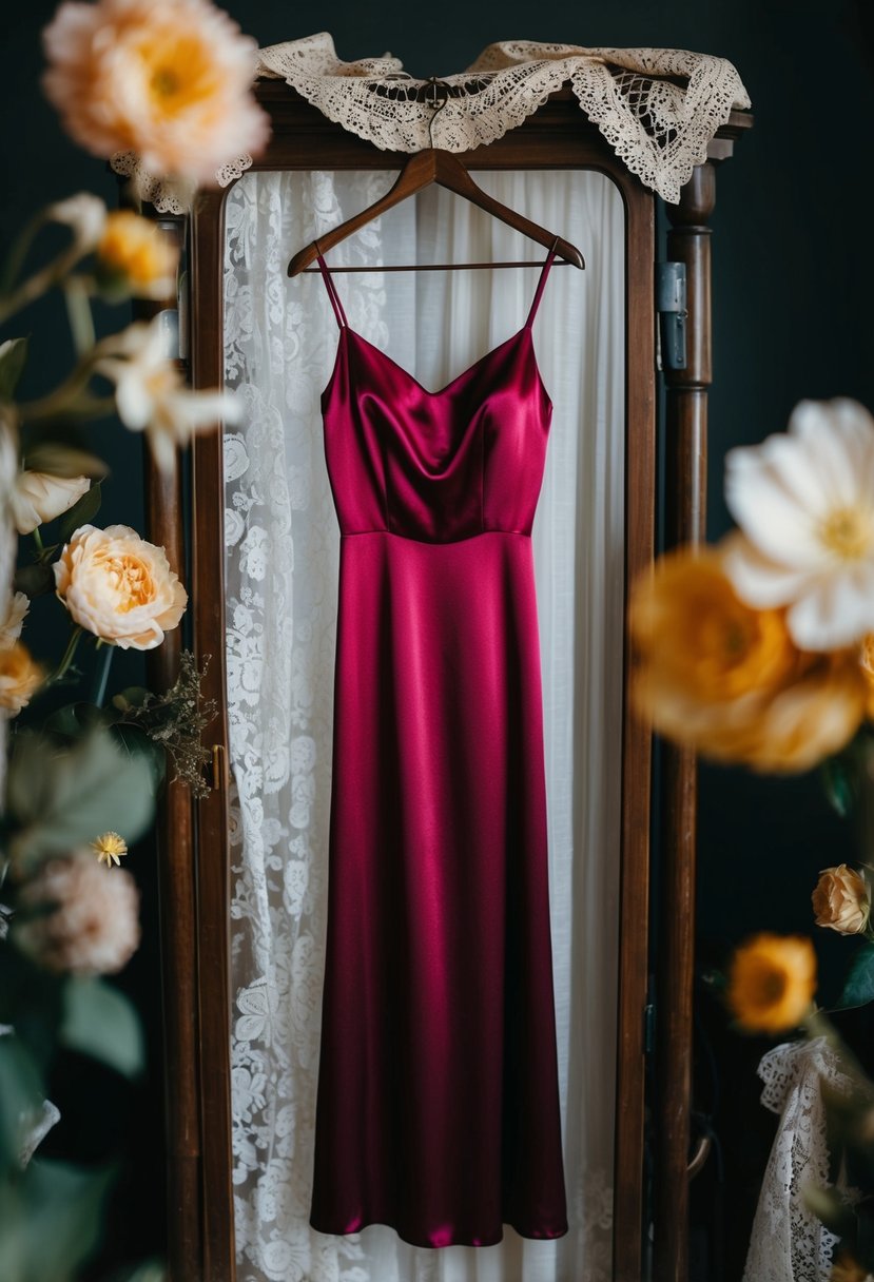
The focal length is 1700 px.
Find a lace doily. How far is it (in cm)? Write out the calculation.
Position in the image: (501, 104)
Edges: (112, 160), (748, 99)
Size in the image = sqrt((748 - 112)**2 + (160 - 99)**2) = 639 px
Actual size ~ 91.9 cm
Depth = focal length * actual size / size in the image = 1700 * 91.9 / 639 = 244.5 cm
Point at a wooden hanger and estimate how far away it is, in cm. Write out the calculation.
Position in the image: (445, 178)
Edges: (298, 250), (573, 245)
Size in the image = sqrt((573 - 298)**2 + (250 - 245)**2) = 275 px
Actual size ~ 40.0 cm
Depth = focal length * actual size / size in the image = 1700 * 40.0 / 275 = 247.3 cm
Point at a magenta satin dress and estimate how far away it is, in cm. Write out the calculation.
Position in the image: (441, 808)
Edges: (433, 1246), (548, 261)
Size in the image = sqrt((548 - 433)**2 + (1246 - 261)**2) = 992 px
Actual size ~ 151.2 cm
Depth = focal length * actual size / size in the image = 1700 * 151.2 / 992 = 259.1 cm
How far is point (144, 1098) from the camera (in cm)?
333.9
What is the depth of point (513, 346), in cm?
252.1
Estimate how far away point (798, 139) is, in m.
3.223
